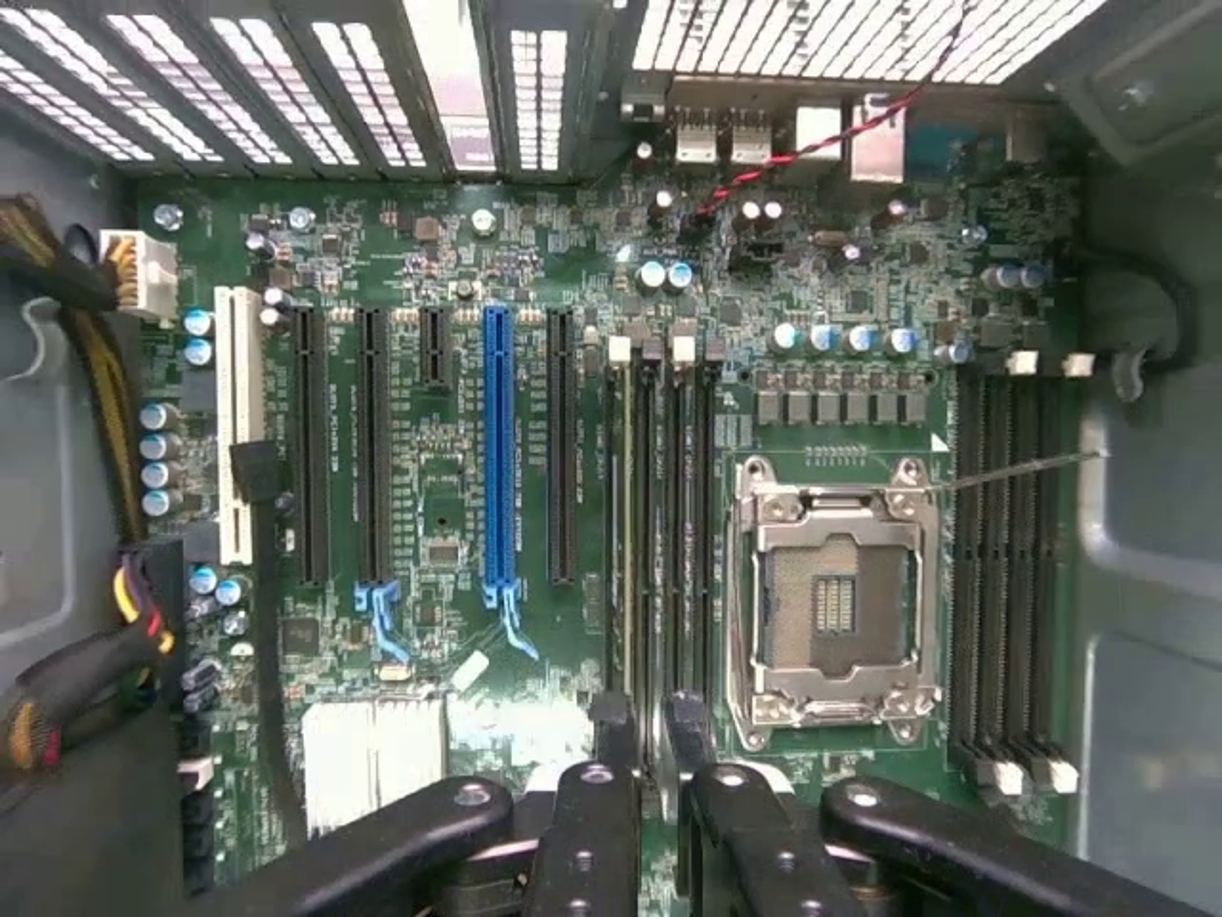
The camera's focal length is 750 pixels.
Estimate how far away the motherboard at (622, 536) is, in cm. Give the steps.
True span ≈ 30.5 cm
Endpoints: (188, 555), (1071, 518)
Apparent span = √((1071 − 188)² + (555 − 518)²) = 884 px
Distance = focal length × true span / apparent span = 750 × 30.5 / 884 = 25.9 cm
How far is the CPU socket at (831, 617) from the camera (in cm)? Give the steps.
True span ≈ 8.3 cm
Endpoints: (830, 485), (833, 724)
Apparent span = √((833 − 830)² + (724 − 485)²) = 239 px
Distance = focal length × true span / apparent span = 750 × 8.3 / 239 = 26.0 cm
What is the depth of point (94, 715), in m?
0.205
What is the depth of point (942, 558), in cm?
26.8
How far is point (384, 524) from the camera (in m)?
0.248
